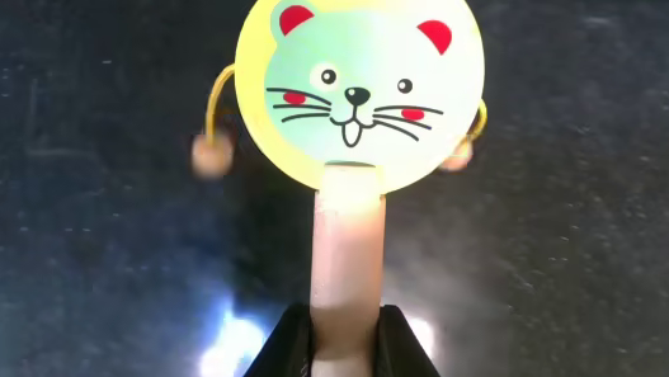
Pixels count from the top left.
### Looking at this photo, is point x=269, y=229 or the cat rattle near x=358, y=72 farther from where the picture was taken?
point x=269, y=229

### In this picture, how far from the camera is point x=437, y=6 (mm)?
70 millimeters

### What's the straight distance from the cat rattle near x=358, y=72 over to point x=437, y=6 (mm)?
17 millimeters

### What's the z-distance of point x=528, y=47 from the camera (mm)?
207 millimeters

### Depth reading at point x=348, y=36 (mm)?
72 millimeters

